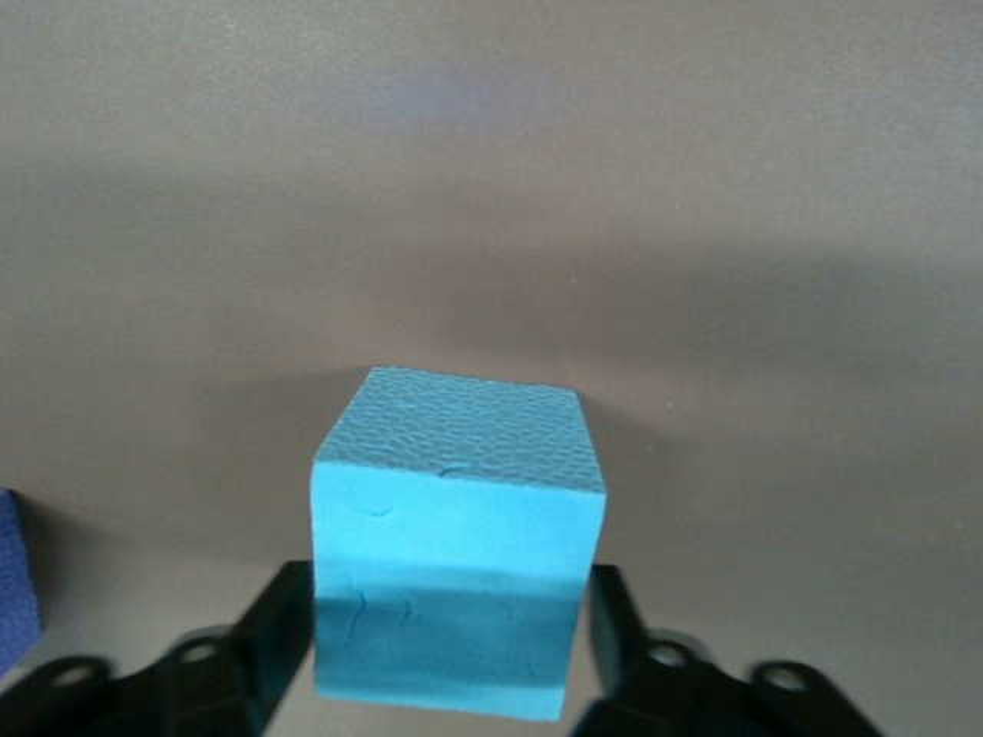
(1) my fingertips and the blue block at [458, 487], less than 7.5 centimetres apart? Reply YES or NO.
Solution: YES
